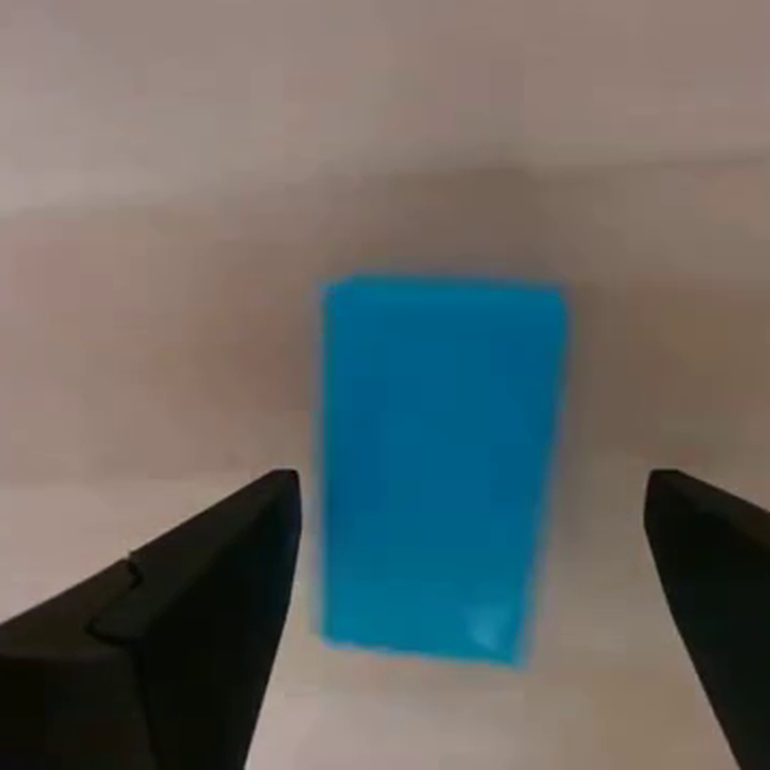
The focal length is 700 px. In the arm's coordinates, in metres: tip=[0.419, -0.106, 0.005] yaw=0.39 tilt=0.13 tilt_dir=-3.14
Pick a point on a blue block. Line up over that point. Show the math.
Blue block: pixel (443, 351)
Going straight down, the gripper lands at: (486, 498)
Gap right in the image ≈ -0.007 m
Gap up in the image ≈ 0.023 m
Image right, in the arm's axes = (cos(yaw), sin(yaw)) = (cos(0.39), sin(0.39)) = (0.925, 0.380)
Image up, in the arm's axes = (-sin(yaw), cos(yaw)) = (-0.380, 0.925)
Move = gap right × image right + gap up × image up = -0.007 × (0.925, 0.380) + 0.023 × (-0.380, 0.925) = (-0.015, 0.019) m
Target = tip + move = (0.419, -0.106) + (-0.015, 0.019) = (0.404, -0.087) m
Length of the move = √((-0.015)² + 0.019²) = 0.024 m
Lined up before the move (within 0.02 m)? 0.024 ≥ 0.02, so no
